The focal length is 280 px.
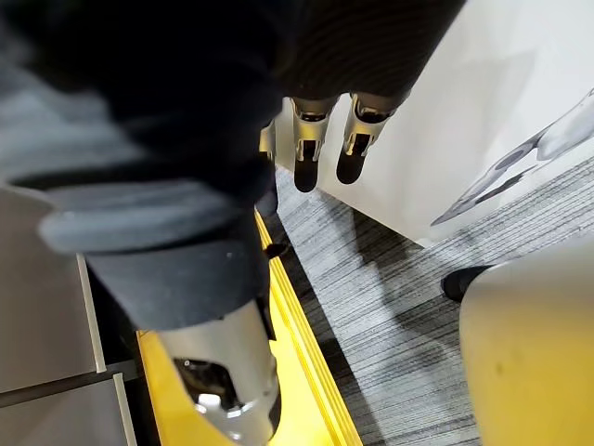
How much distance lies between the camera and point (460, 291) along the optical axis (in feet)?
1.541

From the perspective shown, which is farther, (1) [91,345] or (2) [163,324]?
(1) [91,345]

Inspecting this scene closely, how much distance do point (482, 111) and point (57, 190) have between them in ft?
0.756

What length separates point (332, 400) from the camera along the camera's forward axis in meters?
0.451

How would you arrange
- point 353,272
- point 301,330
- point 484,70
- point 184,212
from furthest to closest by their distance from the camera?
point 353,272
point 301,330
point 484,70
point 184,212

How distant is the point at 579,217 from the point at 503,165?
10.00 inches

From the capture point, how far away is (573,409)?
0.332 ft

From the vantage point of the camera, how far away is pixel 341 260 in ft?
2.096

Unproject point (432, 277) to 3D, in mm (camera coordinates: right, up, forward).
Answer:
(277, -84, 534)

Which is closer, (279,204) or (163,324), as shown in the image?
(163,324)

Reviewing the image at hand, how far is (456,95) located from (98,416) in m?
1.073

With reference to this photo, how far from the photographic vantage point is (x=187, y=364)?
0.076 metres

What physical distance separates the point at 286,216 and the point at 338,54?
0.672m

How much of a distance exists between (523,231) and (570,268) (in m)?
0.415

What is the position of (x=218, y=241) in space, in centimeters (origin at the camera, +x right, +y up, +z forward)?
(-1.6, -0.2, 6.5)

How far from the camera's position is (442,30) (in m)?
0.060

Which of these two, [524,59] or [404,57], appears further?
[524,59]

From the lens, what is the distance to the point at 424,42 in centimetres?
6.0

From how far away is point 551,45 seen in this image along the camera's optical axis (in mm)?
149

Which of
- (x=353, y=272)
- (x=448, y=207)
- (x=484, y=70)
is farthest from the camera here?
(x=353, y=272)

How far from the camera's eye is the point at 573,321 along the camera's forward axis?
0.109m

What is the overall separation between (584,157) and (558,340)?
1.488ft

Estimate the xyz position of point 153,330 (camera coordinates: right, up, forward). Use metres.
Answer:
(-0.034, -0.025, 0.071)
